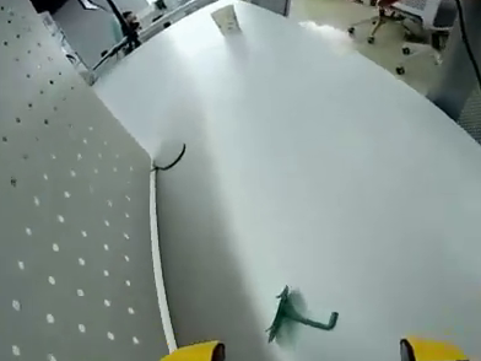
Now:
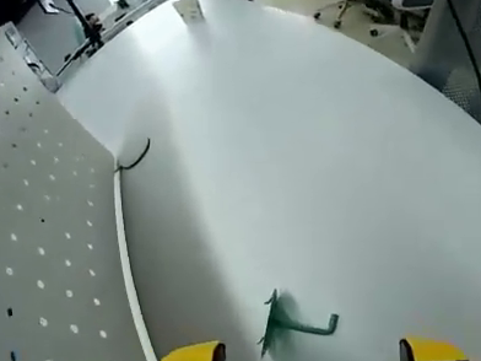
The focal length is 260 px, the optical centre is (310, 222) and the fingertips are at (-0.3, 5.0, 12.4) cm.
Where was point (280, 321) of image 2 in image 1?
[288, 314]
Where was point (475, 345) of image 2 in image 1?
[476, 348]
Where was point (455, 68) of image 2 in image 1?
[469, 96]
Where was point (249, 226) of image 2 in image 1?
[270, 230]
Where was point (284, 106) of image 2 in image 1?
[310, 125]
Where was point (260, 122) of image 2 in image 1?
[288, 138]
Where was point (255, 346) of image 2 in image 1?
[265, 336]
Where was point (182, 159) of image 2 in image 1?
[214, 166]
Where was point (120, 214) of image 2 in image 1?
[154, 216]
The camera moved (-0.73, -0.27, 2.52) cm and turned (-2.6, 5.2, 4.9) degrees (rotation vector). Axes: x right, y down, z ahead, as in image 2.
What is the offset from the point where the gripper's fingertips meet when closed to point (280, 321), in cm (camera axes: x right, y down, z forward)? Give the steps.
In image 1: (288, 314)
Lens distortion: small
Without the rotation = (288, 314) rotated by (2.6, -5.2, -4.9) degrees = (272, 304)
Disparity in y = 304 - 321 = -17 px
Pixels from centre = 304 - 222 = 82 px
Depth = (focal length · move down - pixels from centre · move ahead) / disparity = (260 · (-0.27) - 82 · 2.52) / (-17) = (-70.2 - 206.64) / (-17) = -276.84 / (-17) = 16.3 cm
Right of the camera ≈ -2.0 cm
Down from the camera ≈ 6.5 cm
From the fingertips = (right, down, depth) - fingertips = (-2.0, 6.5, 16.3) - (-0.3, 5.0, 12.4) = (-1.7, 1.5, 3.9) cm
Between the fingers? no
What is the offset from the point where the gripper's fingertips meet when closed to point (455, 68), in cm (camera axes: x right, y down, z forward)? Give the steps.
In image 1: (469, 96)
Lens distortion: noticeable, but triangulation still works here
Without the rotation = (469, 96) rotated by (2.6, -5.2, -4.9) degrees = (430, 76)
Disparity in x = 430 - 455 = -25 px
Pixels from centre = 430 - 310 = 120 px
Depth = (focal length · move right - pixels from centre · move ahead) / disparity = (260 · (-0.73) - 120 · 2.52) / (-25) = (-189.8 - 302.4) / (-25) = -492.2 / (-25) = 19.7 cm
Right of the camera ≈ 14.7 cm
Down from the camera ≈ -15.5 cm
From the fingertips = (right, down, depth) - fingertips = (14.7, -15.5, 19.7) - (-0.3, 5.0, 12.4) = (15.0, -20.5, 7.3) cm
Between the fingers? no
